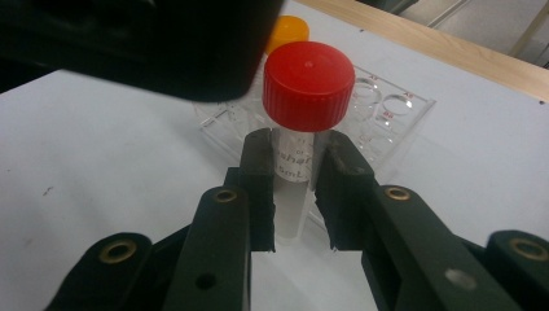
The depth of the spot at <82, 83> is 29.5cm.
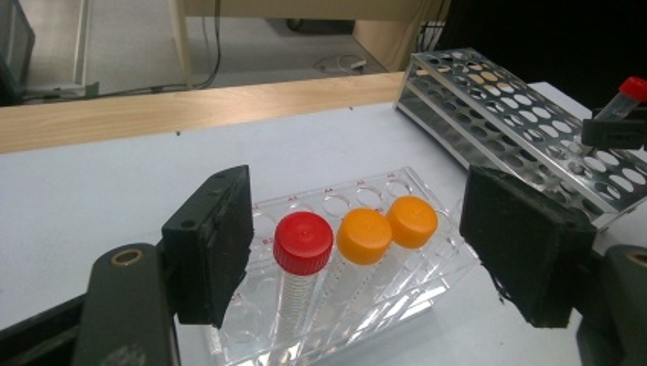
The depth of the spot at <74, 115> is 34.7cm.
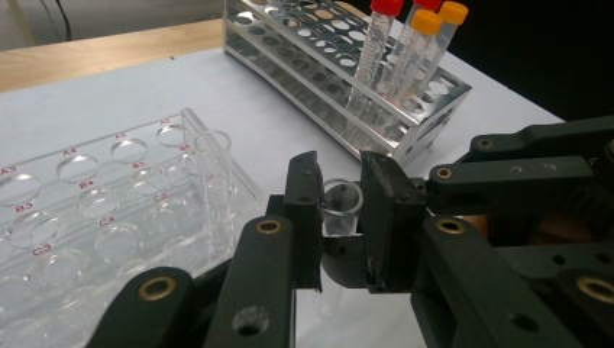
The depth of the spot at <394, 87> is 25.4cm.
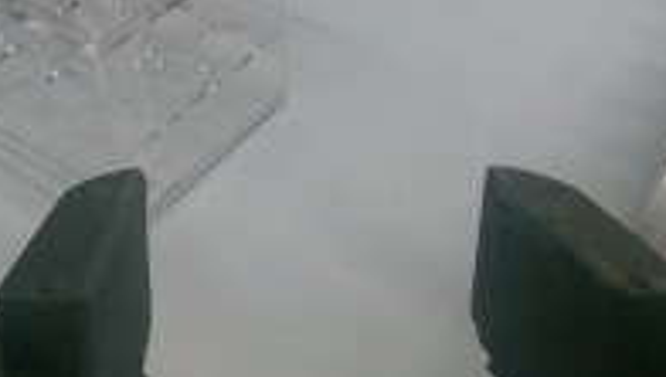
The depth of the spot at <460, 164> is 26.4cm.
